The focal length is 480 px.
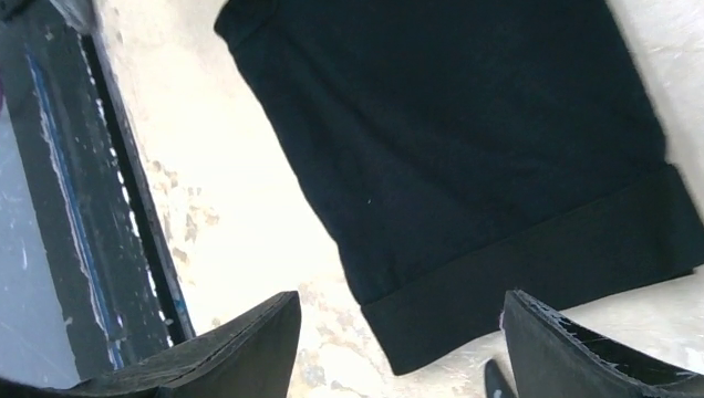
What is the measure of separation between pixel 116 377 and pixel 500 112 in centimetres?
18.6

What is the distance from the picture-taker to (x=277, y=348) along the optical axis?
125mm

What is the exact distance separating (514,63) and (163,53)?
9.72 inches

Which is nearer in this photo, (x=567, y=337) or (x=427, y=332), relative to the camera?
(x=567, y=337)

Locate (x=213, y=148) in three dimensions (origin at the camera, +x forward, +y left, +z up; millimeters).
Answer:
(326, 90, 33)

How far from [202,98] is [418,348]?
0.21 meters

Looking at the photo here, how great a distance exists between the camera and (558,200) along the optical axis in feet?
0.68

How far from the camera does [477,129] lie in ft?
0.73

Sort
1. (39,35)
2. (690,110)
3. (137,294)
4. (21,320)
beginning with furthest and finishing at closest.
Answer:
(21,320), (39,35), (137,294), (690,110)

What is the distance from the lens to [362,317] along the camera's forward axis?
0.895 ft

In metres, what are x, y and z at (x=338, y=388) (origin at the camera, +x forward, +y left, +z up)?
(0.286, 0.007, -0.111)

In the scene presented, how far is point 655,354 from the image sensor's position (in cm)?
19.4

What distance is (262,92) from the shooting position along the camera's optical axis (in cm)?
29.1

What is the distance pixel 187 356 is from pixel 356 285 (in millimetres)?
175

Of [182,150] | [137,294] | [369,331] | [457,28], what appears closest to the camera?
[457,28]

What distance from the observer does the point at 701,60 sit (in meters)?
0.18

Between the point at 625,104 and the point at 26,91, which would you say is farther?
the point at 26,91

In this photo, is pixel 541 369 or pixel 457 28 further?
pixel 457 28

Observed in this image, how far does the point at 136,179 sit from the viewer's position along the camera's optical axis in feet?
1.21

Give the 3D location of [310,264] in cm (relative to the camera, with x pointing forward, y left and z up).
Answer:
(29.0, 2.4, -3.9)

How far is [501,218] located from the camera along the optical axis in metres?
0.22

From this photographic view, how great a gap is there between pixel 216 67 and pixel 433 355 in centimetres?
22.2

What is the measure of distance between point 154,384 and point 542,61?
19.5 cm
